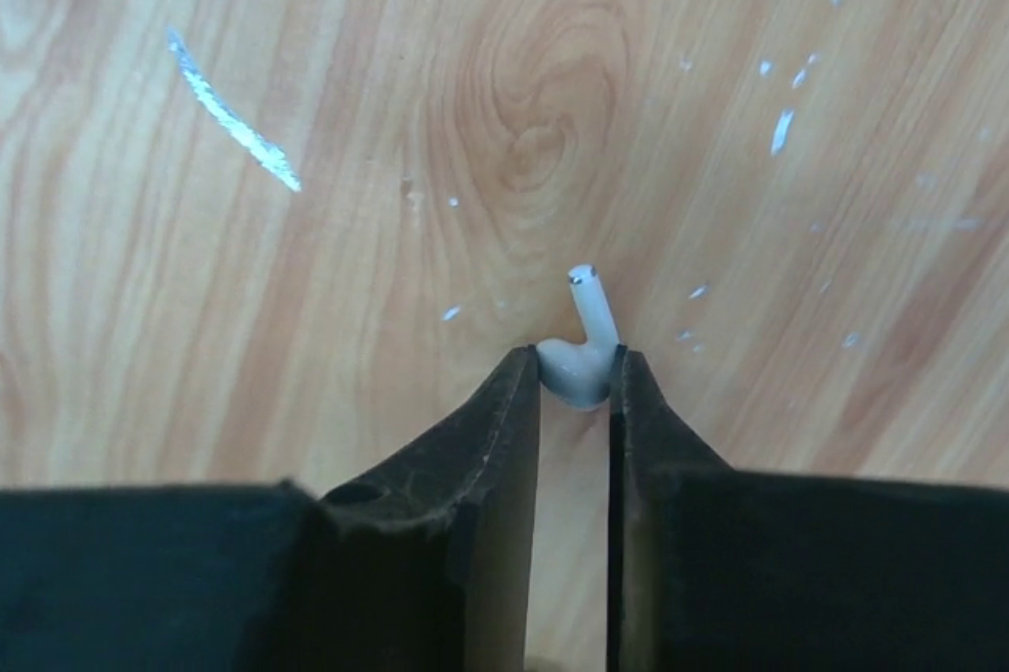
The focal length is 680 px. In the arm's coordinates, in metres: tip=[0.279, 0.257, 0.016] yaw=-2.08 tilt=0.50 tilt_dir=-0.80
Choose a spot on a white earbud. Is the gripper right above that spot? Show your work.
White earbud: at (572, 365)
Where the gripper would land: (564, 367)
Offset right in the picture ~ 0.002 m
Offset up in the picture ~ 0.001 m
Picture right, in the arm's axes = (cos(yaw), sin(yaw)) = (cos(-2.08), sin(-2.08)) = (-0.487, -0.873)
Picture up, in the arm's axes = (-sin(yaw), cos(yaw)) = (0.873, -0.487)
Move = offset right * picture right + offset up * picture up = 0.002 * (-0.487, -0.873) + 0.001 * (0.873, -0.487) = (0.000, -0.002) m
Goal = tip + move = (0.279, 0.257) + (0.000, -0.002) = (0.279, 0.255) m
Length of the move = sqrt(0.000**2 + (-0.002)**2) = 0.002 m
Lined up (within 0.02 m)? 0.002 < 0.02, so yes
